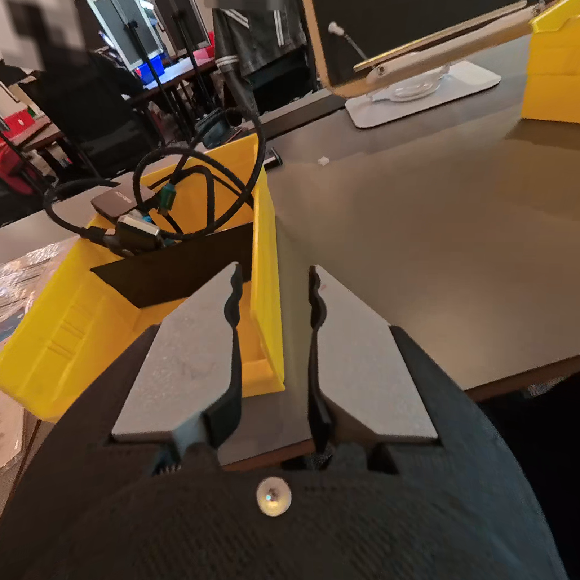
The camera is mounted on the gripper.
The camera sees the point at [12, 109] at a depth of 432.2cm.
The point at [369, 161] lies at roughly 44.1cm from the camera.
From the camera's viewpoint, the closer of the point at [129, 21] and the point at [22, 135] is the point at [129, 21].
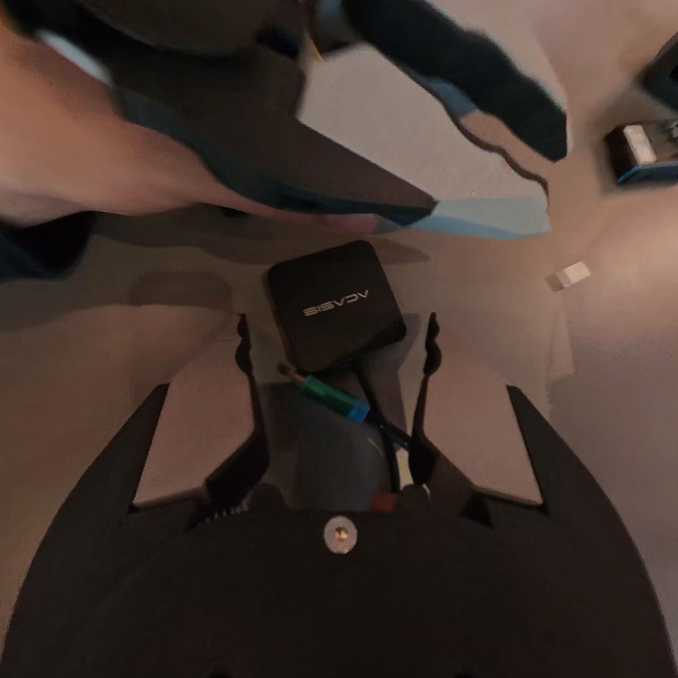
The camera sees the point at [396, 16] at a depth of 7.6cm.
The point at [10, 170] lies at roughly 9.0cm from the camera.
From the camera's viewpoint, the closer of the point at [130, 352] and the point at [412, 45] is the point at [412, 45].
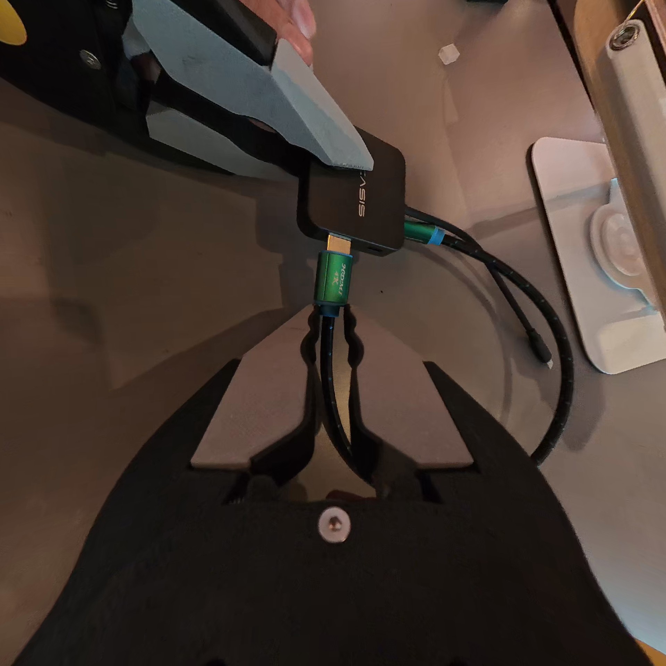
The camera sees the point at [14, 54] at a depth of 10.0cm.
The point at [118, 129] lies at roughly 13.3cm from the camera.
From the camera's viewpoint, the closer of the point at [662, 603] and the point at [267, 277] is the point at [267, 277].
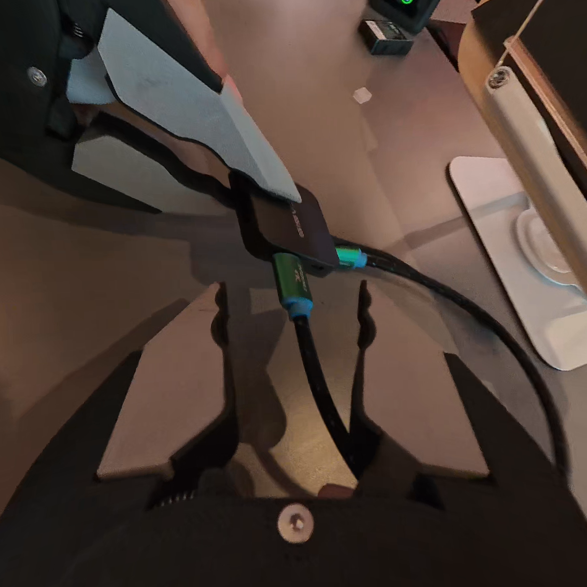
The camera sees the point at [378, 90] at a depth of 33.4cm.
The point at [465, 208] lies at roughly 30.4cm from the camera.
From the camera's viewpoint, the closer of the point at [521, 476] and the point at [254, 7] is the point at [521, 476].
